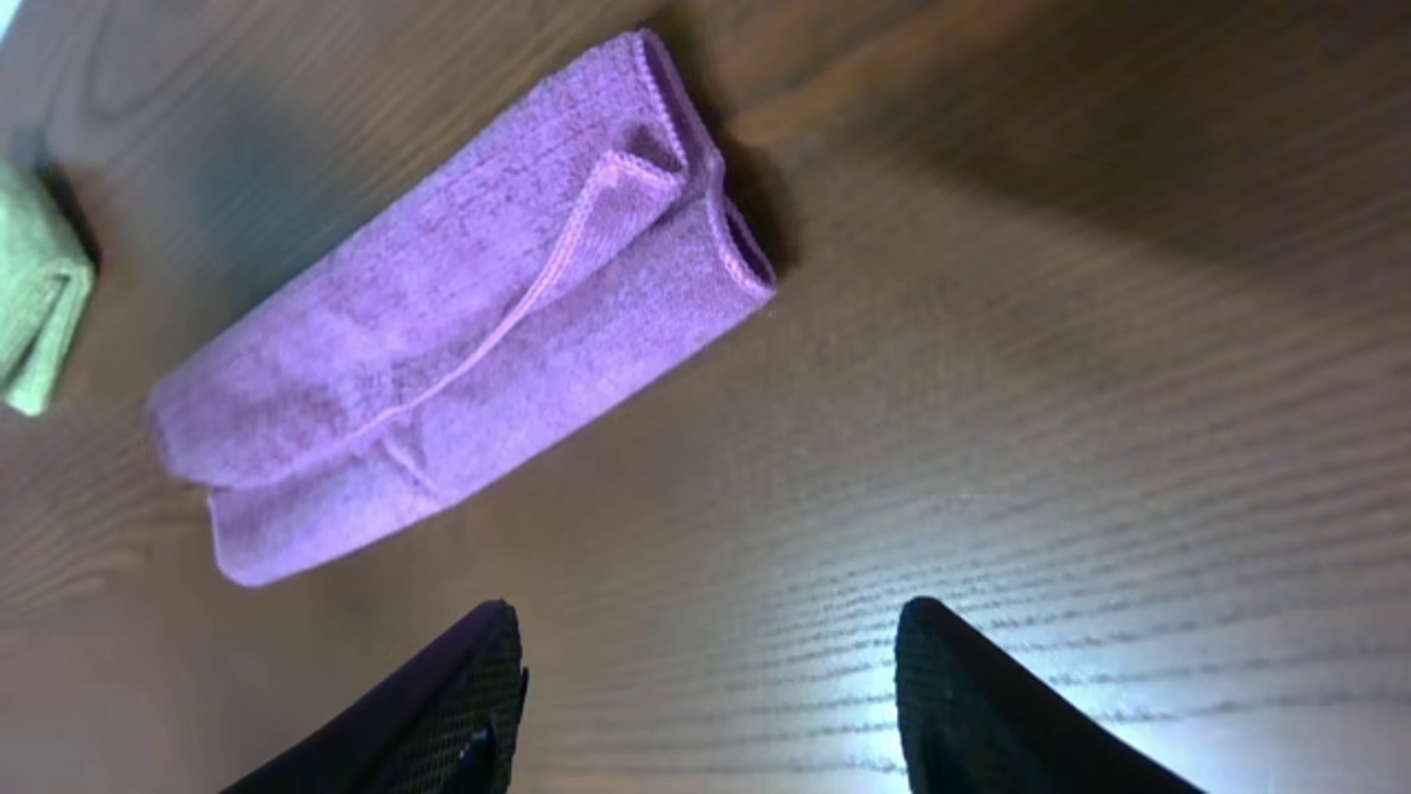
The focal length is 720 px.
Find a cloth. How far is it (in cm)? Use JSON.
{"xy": [561, 265], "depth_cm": 21.9}
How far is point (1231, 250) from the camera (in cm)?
15.4
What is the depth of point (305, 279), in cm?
27.3
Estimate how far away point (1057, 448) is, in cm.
17.5
